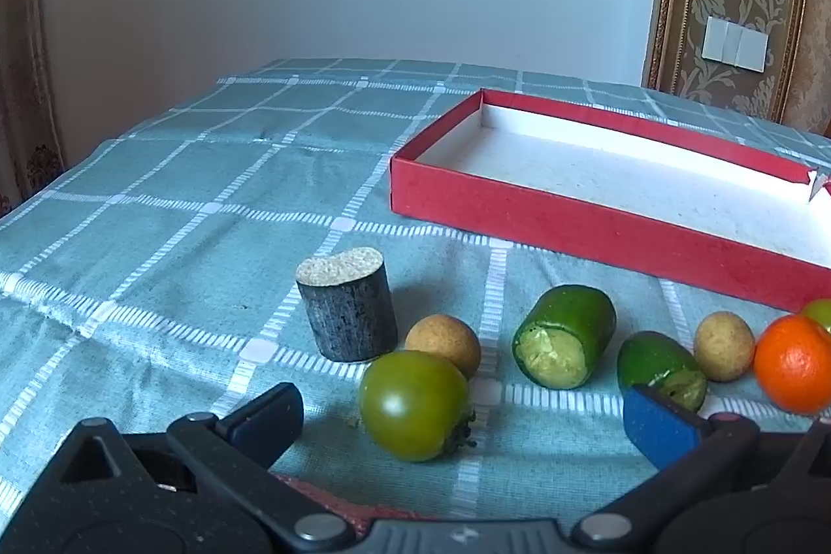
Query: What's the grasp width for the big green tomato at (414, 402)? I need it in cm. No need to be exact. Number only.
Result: 3
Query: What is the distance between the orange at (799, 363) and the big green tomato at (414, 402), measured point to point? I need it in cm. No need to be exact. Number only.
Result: 15
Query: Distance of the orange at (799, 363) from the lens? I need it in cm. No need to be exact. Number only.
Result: 15
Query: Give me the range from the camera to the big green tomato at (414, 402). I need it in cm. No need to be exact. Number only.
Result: 14
